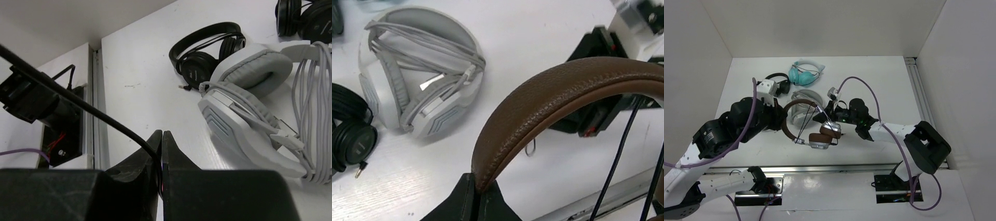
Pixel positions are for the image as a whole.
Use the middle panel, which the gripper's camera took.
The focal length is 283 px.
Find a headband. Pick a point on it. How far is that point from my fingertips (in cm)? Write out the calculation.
Where the fingertips would meet: pixel (480, 182), depth: about 14.9 cm
Headband: pixel (564, 93), depth: about 10.5 cm
Forward = object depth - fingertip depth = 10.5 - 14.9 = -4.4 cm
Right of the fingertips: about 3.3 cm
Down from the fingertips: about -3.8 cm
Total distance = sqrt(forward^2 + right^2 + down^2) = sqrt((-4.4)^2 + 3.3^2 + (-3.8)^2) = 6.7 cm
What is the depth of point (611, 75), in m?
0.105
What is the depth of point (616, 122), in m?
0.555
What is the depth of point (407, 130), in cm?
39.2
